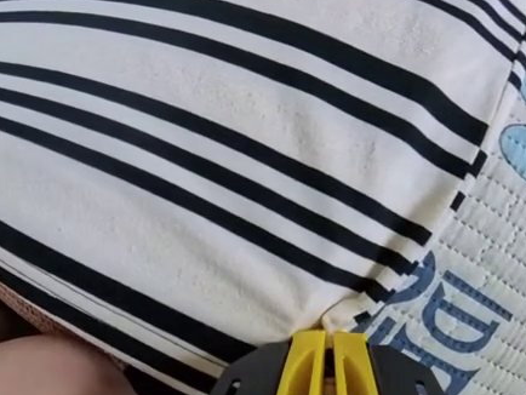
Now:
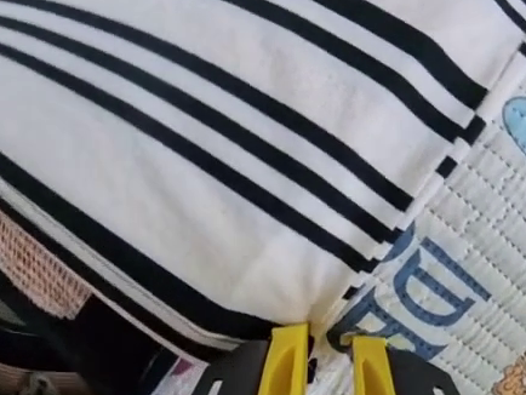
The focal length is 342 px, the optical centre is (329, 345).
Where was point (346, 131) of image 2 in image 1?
[369, 185]
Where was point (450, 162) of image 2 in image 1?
[460, 197]
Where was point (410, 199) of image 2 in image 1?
[427, 234]
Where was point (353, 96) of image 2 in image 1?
[373, 151]
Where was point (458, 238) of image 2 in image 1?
[476, 267]
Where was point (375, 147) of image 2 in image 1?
[395, 195]
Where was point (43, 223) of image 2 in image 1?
[74, 302]
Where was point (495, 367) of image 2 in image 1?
[525, 380]
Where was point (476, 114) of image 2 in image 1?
[480, 149]
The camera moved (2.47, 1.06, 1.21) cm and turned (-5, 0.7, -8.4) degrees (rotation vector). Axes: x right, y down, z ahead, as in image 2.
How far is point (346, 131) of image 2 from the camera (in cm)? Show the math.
Match in image 1: (369, 185)
Lens distortion: too large to triangulate
Depth ≈ 16.1 cm
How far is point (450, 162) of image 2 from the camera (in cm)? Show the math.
Match in image 1: (460, 197)
Lens distortion: too large to triangulate
Depth ≈ 17.6 cm
